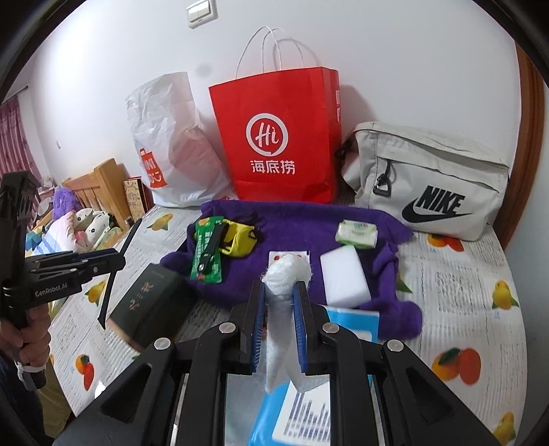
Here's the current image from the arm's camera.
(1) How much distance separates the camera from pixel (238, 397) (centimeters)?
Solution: 17.9 cm.
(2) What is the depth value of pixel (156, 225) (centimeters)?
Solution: 46.3 cm.
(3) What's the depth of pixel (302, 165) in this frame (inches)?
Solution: 14.5 in.
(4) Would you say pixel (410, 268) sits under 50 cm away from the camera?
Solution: Yep.
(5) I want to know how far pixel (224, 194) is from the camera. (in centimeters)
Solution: 49.0 cm.
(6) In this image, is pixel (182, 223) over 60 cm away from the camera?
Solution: Nope.
